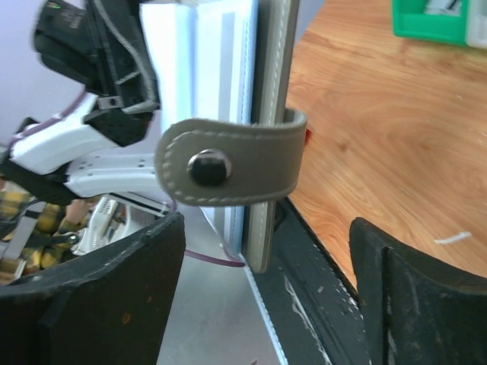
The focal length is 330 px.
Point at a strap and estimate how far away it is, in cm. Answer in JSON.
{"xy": [227, 163], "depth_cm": 10.4}
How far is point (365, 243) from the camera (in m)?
0.12
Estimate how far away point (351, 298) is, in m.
0.37
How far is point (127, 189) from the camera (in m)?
0.53
